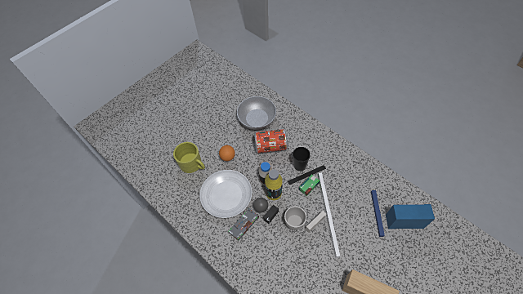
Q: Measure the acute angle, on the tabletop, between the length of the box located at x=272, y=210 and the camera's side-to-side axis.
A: about 53 degrees
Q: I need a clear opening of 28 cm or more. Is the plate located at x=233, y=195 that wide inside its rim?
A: no
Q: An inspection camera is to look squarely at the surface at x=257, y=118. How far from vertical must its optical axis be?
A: about 0 degrees
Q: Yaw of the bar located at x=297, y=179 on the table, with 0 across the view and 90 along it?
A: about 25 degrees
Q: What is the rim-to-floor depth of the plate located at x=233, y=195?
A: about 2 cm
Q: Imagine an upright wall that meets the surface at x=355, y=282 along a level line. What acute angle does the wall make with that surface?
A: about 89 degrees
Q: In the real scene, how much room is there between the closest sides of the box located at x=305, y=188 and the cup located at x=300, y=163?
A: about 3 cm
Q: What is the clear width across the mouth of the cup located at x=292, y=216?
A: about 6 cm
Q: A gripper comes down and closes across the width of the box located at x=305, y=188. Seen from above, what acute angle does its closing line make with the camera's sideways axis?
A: about 47 degrees
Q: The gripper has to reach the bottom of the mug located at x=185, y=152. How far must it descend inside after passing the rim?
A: about 7 cm
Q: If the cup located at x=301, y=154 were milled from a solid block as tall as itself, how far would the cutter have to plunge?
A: about 8 cm
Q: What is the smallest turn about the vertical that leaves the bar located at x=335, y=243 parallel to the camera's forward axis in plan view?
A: about 3 degrees
